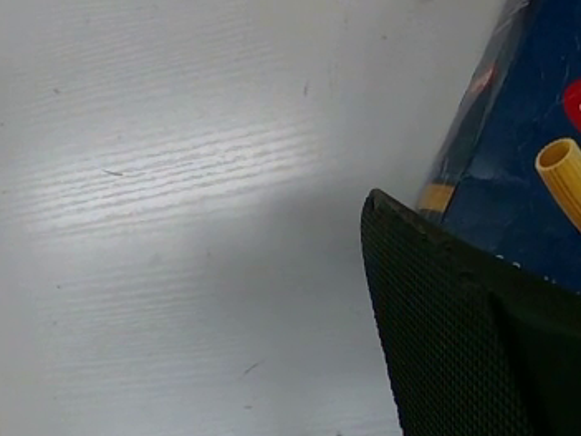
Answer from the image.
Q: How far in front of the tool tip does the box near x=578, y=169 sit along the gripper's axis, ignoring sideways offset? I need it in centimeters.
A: 7.4
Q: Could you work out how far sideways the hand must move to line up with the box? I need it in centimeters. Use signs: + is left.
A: -16.4
